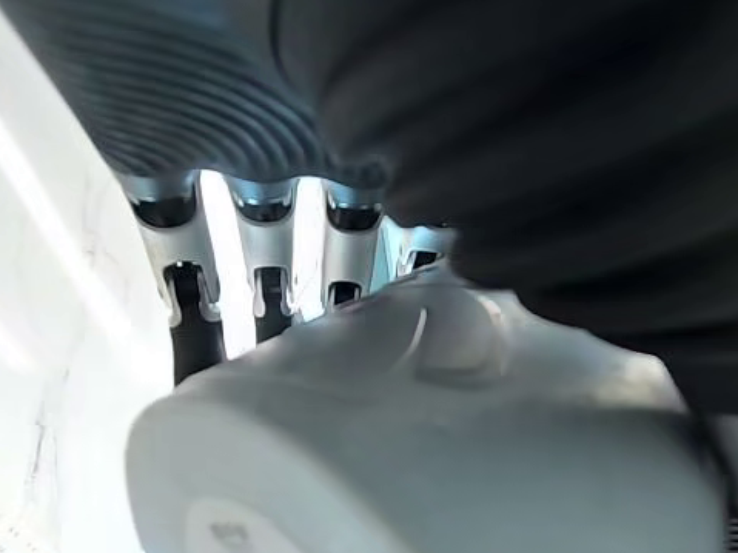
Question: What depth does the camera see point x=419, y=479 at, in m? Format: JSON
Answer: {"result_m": 0.063}

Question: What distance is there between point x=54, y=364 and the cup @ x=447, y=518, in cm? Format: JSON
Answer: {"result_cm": 64.1}

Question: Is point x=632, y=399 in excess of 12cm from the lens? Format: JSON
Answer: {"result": false}

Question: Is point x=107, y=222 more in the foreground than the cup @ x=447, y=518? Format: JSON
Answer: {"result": false}

